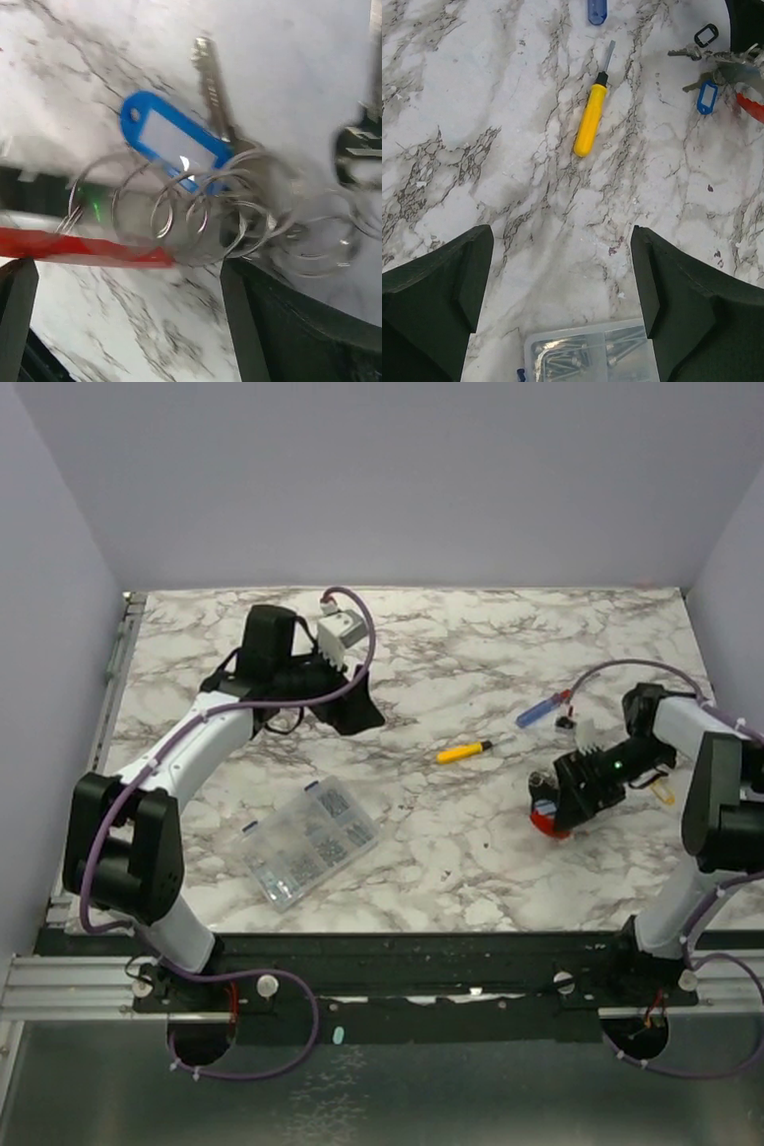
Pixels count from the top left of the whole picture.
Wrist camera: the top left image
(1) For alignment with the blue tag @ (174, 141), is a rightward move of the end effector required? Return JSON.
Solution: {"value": true}
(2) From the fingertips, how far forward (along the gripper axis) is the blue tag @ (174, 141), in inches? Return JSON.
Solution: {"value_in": 1.2}
